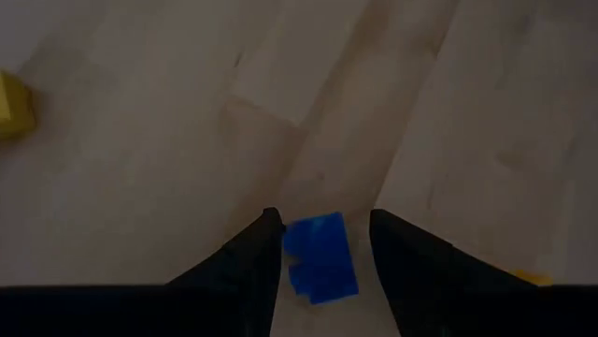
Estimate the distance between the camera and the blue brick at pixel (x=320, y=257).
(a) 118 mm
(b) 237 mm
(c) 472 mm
a
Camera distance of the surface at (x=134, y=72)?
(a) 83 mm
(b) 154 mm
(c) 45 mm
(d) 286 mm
b
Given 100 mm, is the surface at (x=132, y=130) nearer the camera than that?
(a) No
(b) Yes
a
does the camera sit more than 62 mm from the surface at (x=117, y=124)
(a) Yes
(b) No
a
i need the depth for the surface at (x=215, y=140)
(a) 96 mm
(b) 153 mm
b
